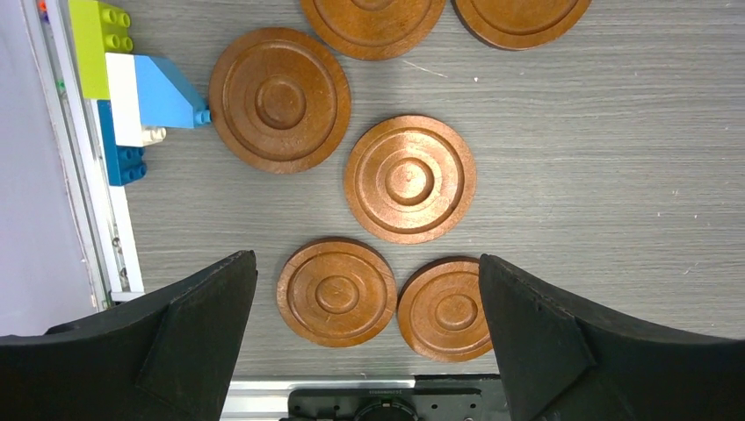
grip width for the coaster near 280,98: 10.9 centimetres.
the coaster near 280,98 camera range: 29.5 centimetres.
